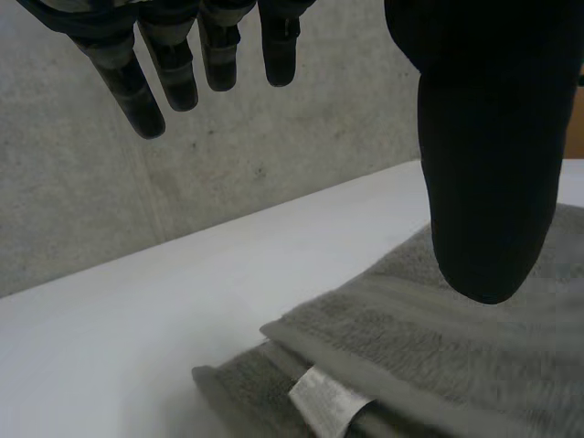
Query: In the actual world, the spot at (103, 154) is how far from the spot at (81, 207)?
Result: About 90 mm.
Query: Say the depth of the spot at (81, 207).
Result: About 560 mm.
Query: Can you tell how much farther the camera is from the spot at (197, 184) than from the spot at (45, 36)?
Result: About 140 mm.
